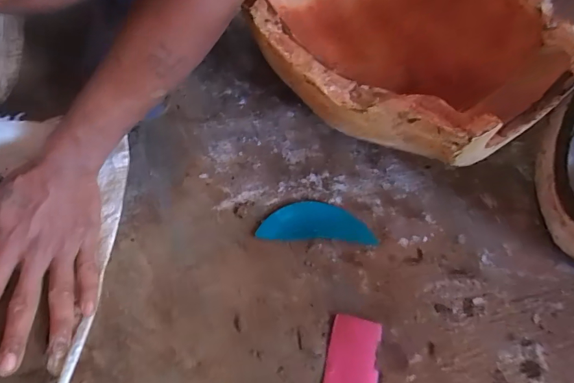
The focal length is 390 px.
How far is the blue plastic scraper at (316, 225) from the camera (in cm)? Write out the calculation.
Opposite edges: (254, 232), (377, 239)
Actual size ≈ 13.0 cm
Size in pixels = √((377 − 254)² + (239 − 232)²) = 123 px
Distance = focal length × actual size / size in pixels = 390 × 13.0 / 123 = 41.2 cm
